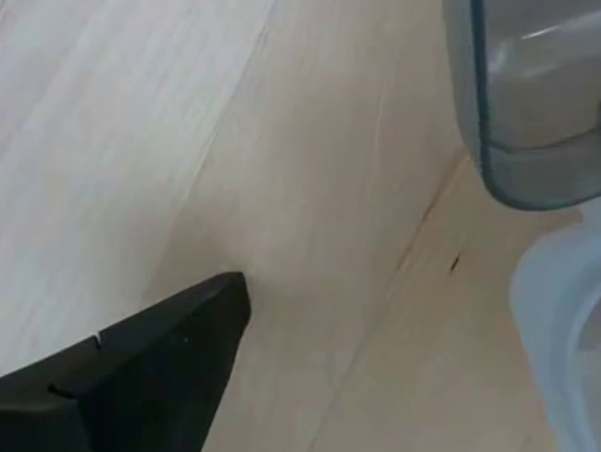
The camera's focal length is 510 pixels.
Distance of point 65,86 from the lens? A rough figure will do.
The camera depth at point 65,86 is 11 cm.

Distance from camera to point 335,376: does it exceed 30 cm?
No

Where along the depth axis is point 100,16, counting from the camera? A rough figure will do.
Measured from the camera, point 100,16 is 10 cm away.

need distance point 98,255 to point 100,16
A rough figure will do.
Going straight from point 98,255 to point 100,16 covers 5 cm.

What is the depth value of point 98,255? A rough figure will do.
The range from the camera to point 98,255 is 11 cm.

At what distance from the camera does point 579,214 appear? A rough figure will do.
The range from the camera to point 579,214 is 10 cm.

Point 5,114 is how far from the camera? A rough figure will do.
Seen from the camera, point 5,114 lies at a depth of 11 cm.

